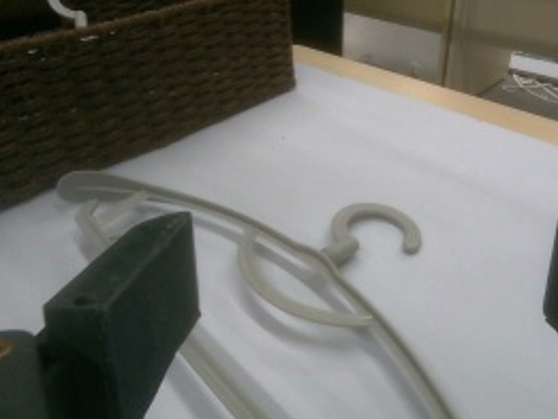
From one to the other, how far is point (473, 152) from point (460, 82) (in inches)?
65.91

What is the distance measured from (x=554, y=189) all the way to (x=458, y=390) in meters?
0.214

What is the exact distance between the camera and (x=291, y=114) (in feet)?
1.649

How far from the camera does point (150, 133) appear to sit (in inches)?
17.86

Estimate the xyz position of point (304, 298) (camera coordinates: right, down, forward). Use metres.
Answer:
(0.017, 0.056, 0.292)

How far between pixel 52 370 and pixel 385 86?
577 mm

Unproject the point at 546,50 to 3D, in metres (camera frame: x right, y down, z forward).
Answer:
(0.907, -0.541, 1.480)

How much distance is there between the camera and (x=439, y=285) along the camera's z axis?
0.289m

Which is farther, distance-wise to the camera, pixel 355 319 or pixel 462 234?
pixel 462 234

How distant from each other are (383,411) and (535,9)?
1640 mm

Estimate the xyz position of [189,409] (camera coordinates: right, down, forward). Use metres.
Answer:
(-0.045, 0.101, 0.241)

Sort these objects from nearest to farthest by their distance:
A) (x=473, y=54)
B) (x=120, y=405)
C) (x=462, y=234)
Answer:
(x=120, y=405)
(x=462, y=234)
(x=473, y=54)

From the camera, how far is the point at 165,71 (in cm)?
44.1

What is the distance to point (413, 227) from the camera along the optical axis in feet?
1.076

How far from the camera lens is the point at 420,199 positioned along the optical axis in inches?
14.26

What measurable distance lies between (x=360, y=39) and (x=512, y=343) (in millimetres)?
2152

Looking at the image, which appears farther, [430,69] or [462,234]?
[430,69]

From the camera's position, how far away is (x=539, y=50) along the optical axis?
1.496m

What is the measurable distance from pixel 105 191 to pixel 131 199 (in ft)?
0.107

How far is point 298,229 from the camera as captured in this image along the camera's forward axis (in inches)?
13.67

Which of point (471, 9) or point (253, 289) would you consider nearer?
point (253, 289)

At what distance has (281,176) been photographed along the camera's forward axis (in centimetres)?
40.6

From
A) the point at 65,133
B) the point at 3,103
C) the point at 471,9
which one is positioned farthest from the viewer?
the point at 471,9
